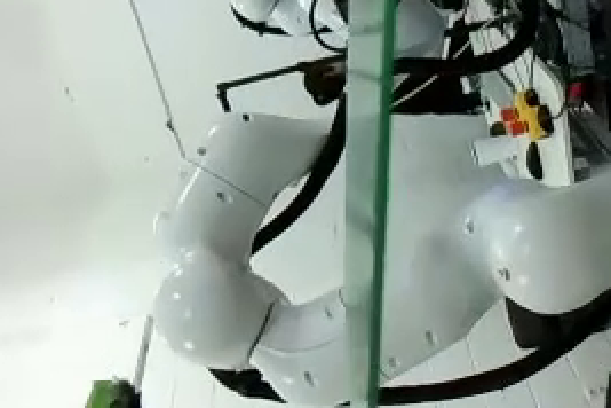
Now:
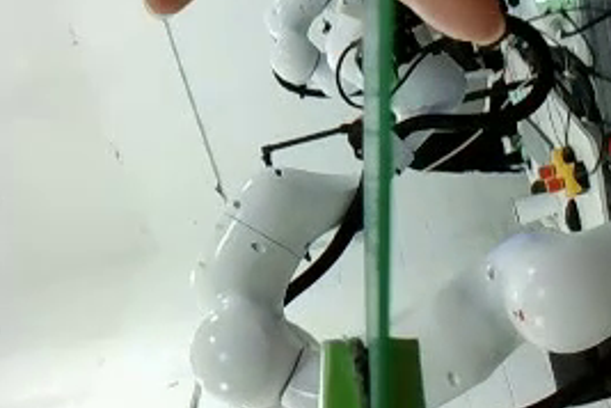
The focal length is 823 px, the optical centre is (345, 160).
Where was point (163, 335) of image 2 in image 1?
[114, 276]
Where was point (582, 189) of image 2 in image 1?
[545, 132]
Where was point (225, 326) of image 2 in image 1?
[190, 282]
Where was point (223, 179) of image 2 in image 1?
[174, 116]
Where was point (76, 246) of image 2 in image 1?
[26, 183]
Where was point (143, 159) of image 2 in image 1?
[94, 95]
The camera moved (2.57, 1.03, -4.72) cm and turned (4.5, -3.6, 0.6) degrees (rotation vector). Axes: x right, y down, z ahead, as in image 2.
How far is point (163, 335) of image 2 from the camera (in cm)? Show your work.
In image 1: (114, 276)
Lens distortion: too large to triangulate
Depth ≈ 464.9 cm
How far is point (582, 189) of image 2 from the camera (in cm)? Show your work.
In image 1: (545, 132)
Lens distortion: too large to triangulate
Depth ≈ 210.3 cm
